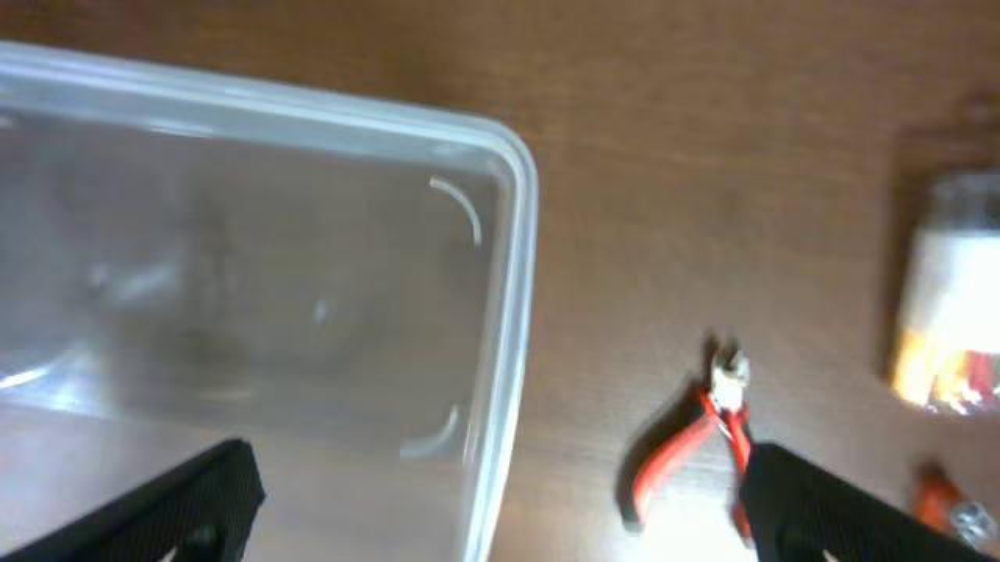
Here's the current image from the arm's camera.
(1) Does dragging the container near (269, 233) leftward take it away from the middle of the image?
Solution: yes
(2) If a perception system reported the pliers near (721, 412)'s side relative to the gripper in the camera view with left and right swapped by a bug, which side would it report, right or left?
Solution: left
